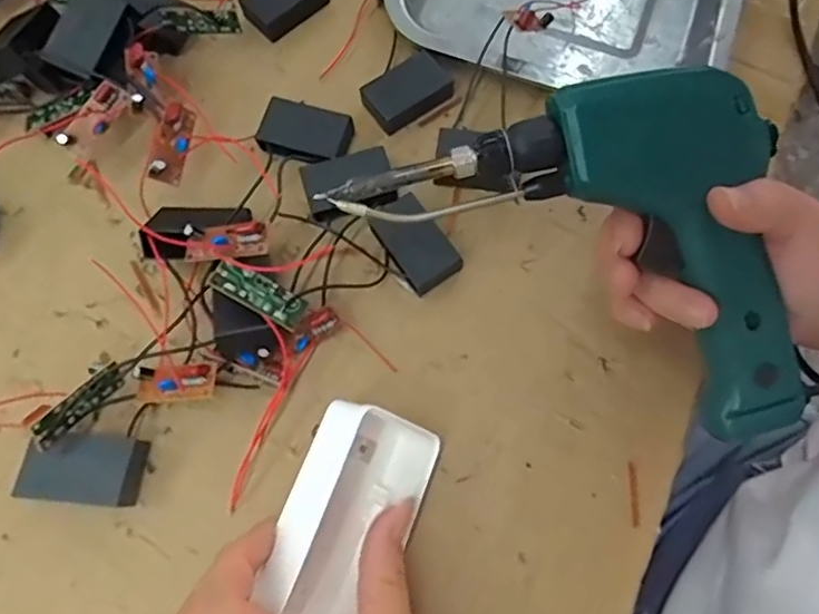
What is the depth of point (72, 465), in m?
0.271
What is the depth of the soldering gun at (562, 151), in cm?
28.0
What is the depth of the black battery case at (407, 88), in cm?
36.8
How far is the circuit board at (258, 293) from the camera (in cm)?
28.7
